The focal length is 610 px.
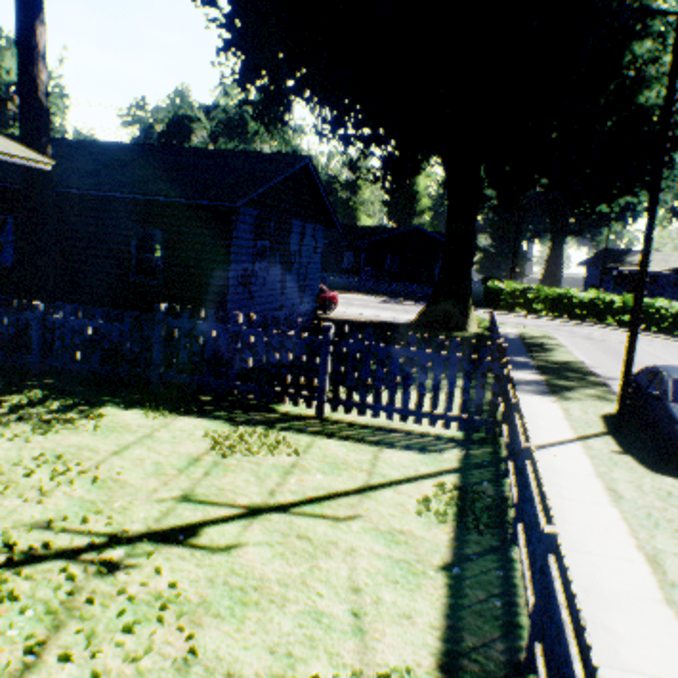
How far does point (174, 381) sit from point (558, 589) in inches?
410

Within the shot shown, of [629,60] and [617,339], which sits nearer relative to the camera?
[629,60]

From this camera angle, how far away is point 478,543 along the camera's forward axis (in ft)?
25.1

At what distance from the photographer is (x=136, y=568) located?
6.42 metres

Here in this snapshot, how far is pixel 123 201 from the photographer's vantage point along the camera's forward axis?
59.7ft

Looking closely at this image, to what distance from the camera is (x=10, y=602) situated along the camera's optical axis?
5.67 metres

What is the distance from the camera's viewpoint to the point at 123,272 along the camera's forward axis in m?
18.5

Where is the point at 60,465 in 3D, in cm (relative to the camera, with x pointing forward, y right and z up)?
(898, -401, -182)

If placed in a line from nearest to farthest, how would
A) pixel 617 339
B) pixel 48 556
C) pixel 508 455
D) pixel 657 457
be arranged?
pixel 48 556
pixel 508 455
pixel 657 457
pixel 617 339

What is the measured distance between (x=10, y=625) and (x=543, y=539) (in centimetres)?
457

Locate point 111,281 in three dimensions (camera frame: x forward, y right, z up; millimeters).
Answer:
(18560, -6790, 1724)

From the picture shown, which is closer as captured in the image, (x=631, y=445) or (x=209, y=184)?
(x=631, y=445)

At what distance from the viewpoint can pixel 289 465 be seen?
32.2ft

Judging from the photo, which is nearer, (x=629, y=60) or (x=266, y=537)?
(x=266, y=537)

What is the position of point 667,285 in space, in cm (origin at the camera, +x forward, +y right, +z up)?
(5167, 2835, 460)

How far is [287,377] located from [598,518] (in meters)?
6.73

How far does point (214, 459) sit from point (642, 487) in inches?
274

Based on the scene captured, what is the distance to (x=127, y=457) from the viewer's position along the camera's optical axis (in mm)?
9516

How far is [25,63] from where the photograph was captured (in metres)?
15.0

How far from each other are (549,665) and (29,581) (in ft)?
15.7

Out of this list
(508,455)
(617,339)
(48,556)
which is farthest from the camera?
(617,339)

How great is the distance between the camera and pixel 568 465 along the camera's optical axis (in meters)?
10.8

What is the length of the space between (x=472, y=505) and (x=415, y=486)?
0.98 metres
